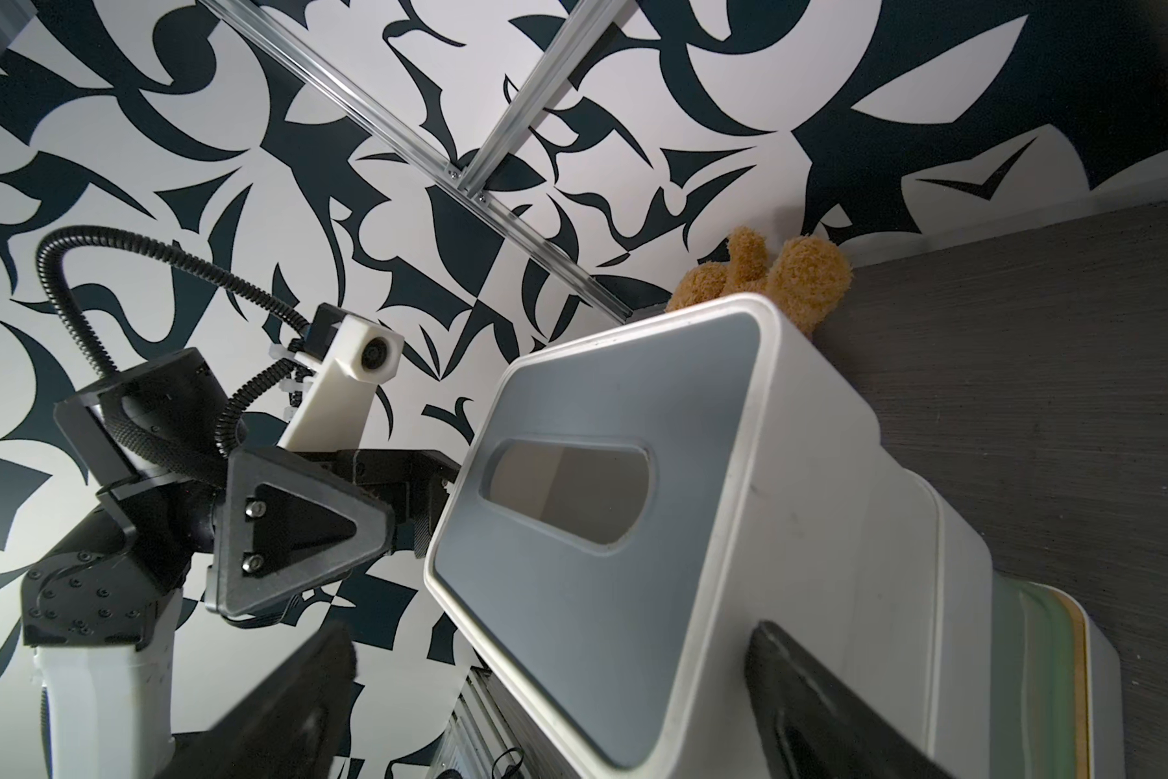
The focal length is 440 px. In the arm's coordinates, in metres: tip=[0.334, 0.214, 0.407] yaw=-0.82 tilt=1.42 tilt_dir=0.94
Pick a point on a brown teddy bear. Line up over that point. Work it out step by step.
Brown teddy bear: pixel (805, 282)
Where the gripper would land: (632, 669)
Error right in the image ≈ 0.073 m
Error up in the image ≈ 0.334 m
Image right, in the arm's axes = (cos(yaw), sin(yaw)) = (cos(-0.82), sin(-0.82)) = (0.682, -0.731)
Image up, in the arm's axes = (-sin(yaw), cos(yaw)) = (0.731, 0.682)
Move = error right × image right + error up × image up = 0.073 × (0.682, -0.731) + 0.334 × (0.731, 0.682) = (0.294, 0.174) m
New position = tip + move = (0.334, 0.214) + (0.294, 0.174) = (0.628, 0.388) m
Distance to move = √(0.294² + 0.174²) = 0.342 m
Lined up before the move (within 0.02 m)? 0.342 ≥ 0.02, so no
